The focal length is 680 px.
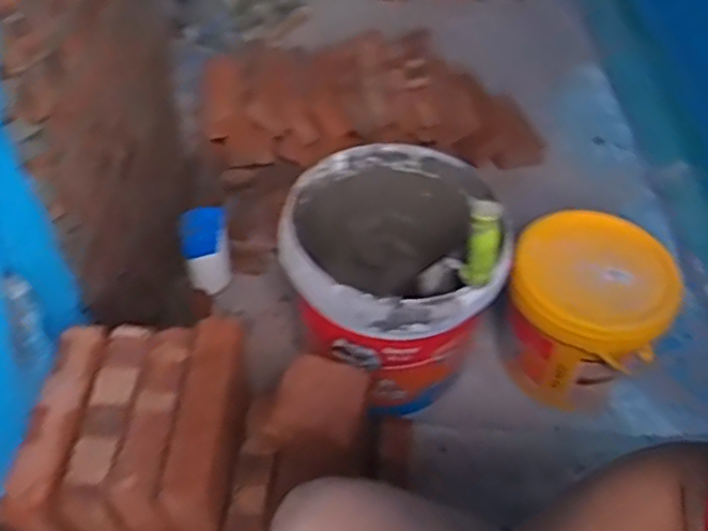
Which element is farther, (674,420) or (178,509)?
(674,420)

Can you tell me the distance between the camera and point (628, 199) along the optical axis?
1.516 m

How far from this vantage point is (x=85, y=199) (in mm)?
839

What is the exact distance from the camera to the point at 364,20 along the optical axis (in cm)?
218.3

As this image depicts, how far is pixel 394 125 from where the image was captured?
4.605 ft

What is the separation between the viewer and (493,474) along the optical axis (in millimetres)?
1042

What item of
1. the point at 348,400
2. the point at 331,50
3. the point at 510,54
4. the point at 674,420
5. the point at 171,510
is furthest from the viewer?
the point at 510,54

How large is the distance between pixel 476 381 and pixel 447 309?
32.1 cm

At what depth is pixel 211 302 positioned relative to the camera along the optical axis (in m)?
1.254

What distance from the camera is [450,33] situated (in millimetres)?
2163

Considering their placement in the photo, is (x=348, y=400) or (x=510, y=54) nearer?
(x=348, y=400)

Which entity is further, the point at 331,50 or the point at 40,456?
the point at 331,50

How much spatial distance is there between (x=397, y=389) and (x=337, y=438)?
27.8cm

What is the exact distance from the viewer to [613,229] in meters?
1.056

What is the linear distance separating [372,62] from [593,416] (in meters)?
0.785

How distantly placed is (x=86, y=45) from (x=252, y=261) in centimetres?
56.8

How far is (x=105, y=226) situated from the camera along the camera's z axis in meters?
0.906

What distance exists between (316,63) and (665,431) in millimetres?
924

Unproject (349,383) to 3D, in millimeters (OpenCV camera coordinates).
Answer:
(-6, 137, 786)

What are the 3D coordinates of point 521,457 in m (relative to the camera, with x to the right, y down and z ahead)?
(0.266, 0.305, 1.074)

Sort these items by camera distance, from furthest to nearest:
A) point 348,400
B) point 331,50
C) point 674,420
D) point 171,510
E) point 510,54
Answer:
point 510,54, point 331,50, point 674,420, point 348,400, point 171,510

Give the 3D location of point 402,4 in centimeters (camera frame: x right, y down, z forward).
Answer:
(15.5, -82.7, 214.5)

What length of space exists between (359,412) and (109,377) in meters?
0.280
